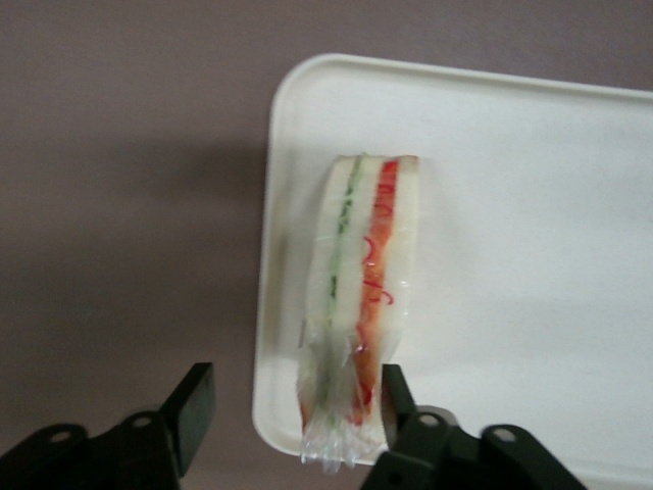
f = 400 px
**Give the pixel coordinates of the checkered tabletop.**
No checkered tabletop visible.

